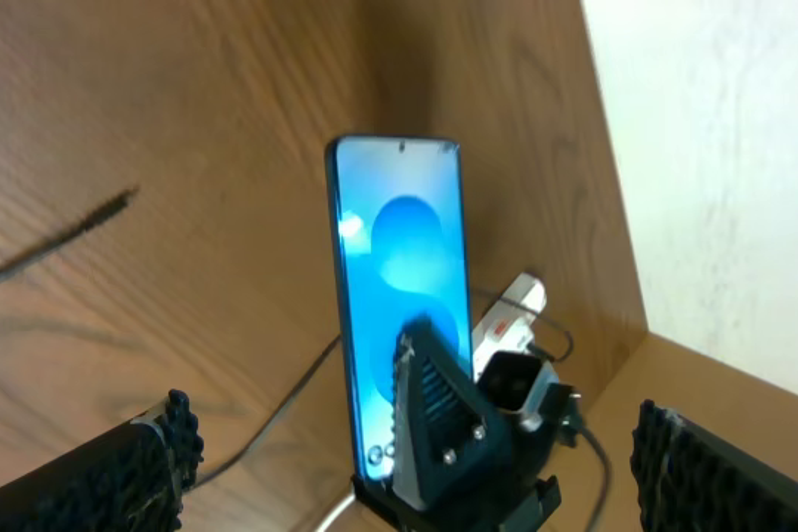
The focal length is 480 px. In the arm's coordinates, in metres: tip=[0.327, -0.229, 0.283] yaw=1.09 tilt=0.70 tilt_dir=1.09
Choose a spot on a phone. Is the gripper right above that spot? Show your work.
Phone: pixel (395, 186)
Spot straight below the gripper: (117, 157)
Offset right in the image ~ 0.081 m
Offset up in the image ~ 0.009 m, ignoring height (the point only appears below the landing spot because of the viewpoint)
Image right, in the arm's axes = (cos(yaw), sin(yaw)) = (cos(1.09), sin(1.09)) = (0.462, 0.887)
Image up, in the arm's axes = (-sin(yaw), cos(yaw)) = (-0.887, 0.462)
Move = offset right * image right + offset up * image up = 0.081 * (0.462, 0.887) + 0.009 * (-0.887, 0.462) = (0.029, 0.076) m
Target = tip + move = (0.327, -0.229) + (0.029, 0.076) = (0.356, -0.153) m
Distance to move = sqrt(0.029**2 + 0.076**2) = 0.081 m
Lined up (within 0.02 m)? 0.081 >= 0.02, so no
